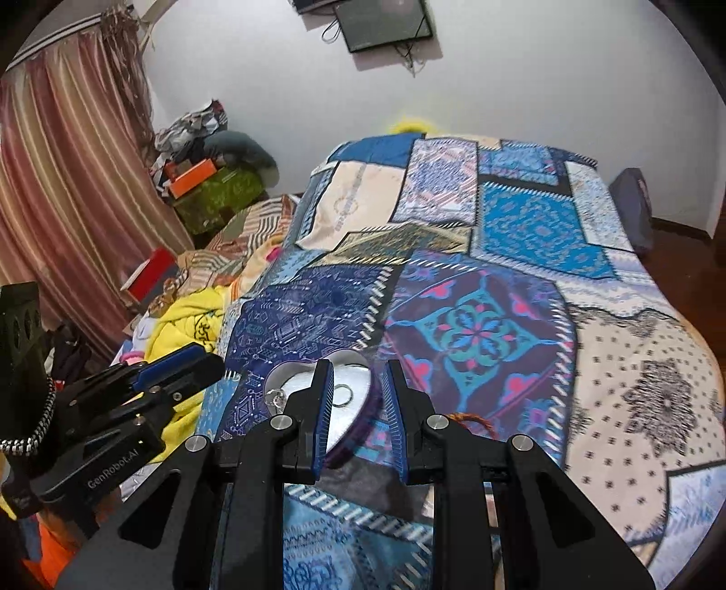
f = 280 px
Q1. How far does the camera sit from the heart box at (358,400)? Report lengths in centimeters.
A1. Its depth is about 22.0 cm.

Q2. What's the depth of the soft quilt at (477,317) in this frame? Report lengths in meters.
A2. About 0.253 m.

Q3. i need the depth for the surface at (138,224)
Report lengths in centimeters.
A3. That's 135.4 cm.

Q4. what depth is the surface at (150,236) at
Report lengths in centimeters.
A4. The surface at (150,236) sits about 143.1 cm away.

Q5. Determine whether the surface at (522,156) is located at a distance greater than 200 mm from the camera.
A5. Yes

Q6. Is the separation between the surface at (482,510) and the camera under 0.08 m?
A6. Yes

